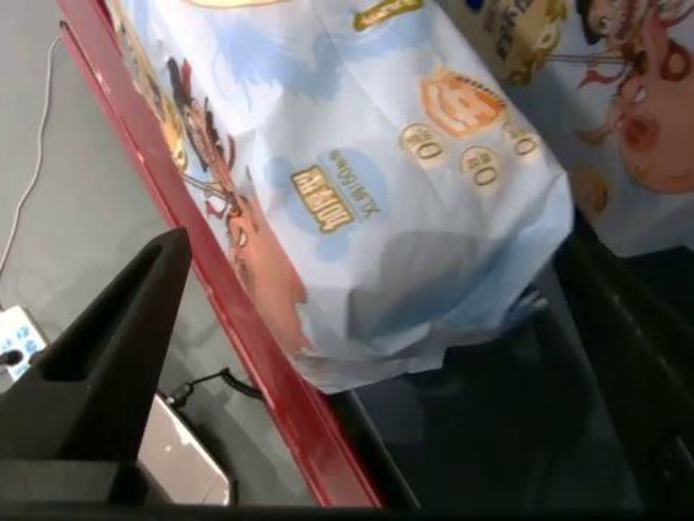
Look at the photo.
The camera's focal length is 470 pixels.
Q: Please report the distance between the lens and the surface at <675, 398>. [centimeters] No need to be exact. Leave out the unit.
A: 8
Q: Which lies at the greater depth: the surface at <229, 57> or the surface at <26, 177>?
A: surface at <26, 177>
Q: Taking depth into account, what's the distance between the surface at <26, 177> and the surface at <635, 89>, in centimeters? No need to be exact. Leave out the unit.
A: 129
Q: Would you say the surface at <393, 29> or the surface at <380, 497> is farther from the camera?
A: surface at <380, 497>
